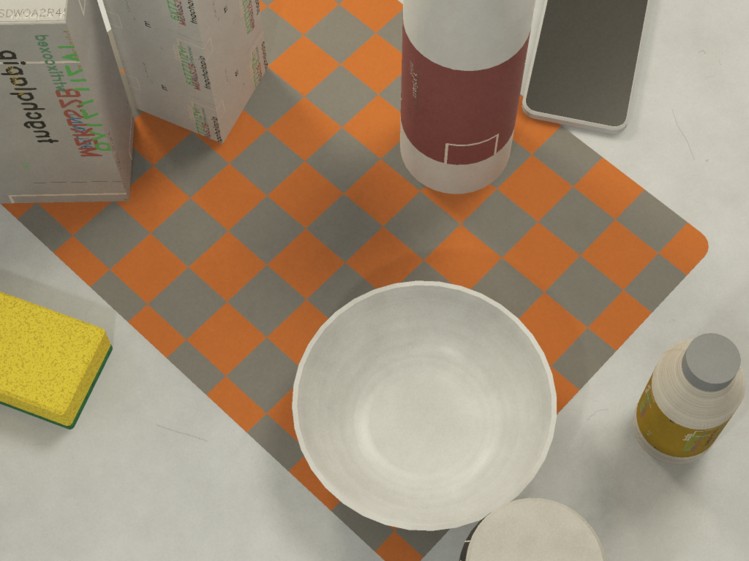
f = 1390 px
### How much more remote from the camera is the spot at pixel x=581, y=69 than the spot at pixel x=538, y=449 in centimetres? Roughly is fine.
~15 centimeters

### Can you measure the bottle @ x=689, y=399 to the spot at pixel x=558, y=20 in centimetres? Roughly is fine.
~33 centimeters

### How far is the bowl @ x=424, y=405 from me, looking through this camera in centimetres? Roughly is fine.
~87 centimeters

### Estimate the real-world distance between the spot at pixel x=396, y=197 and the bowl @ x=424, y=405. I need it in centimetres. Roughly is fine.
~15 centimeters

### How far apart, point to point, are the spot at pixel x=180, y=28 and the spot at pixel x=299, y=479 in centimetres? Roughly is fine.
~29 centimeters

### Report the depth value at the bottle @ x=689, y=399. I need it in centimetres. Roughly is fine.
~78 centimeters

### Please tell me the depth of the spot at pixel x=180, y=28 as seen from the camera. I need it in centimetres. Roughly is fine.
~84 centimeters

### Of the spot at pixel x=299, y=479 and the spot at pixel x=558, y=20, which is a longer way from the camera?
The spot at pixel x=558, y=20

